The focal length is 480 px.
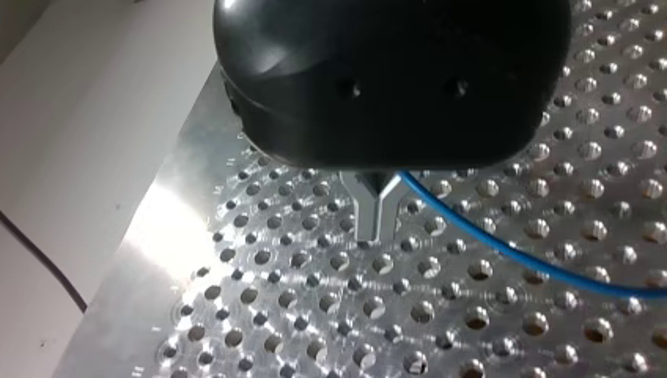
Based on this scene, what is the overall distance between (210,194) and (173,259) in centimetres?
4.0

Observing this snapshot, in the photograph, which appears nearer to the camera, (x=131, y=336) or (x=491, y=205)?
(x=491, y=205)

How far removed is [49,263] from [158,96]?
5.006 feet

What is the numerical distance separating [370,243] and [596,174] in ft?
0.319

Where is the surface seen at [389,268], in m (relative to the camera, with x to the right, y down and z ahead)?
(0.022, 0.029, 0.202)

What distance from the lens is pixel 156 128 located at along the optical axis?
62.42 inches

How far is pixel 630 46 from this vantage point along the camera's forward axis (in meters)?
0.228

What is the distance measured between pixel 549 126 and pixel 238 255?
0.515 ft

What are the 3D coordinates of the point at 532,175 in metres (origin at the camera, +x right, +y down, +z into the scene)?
(0.083, -0.010, 0.205)

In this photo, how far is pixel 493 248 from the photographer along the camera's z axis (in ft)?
0.627

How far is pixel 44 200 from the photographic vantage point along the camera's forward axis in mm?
1520

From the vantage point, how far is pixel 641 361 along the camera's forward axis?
0.155 meters

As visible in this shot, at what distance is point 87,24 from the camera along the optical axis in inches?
86.46

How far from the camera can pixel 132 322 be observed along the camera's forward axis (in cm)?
23.0

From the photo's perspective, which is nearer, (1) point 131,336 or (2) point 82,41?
(1) point 131,336

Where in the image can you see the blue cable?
[504,244]

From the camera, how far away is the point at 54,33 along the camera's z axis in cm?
224.8

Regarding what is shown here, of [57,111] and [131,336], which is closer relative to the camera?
[131,336]
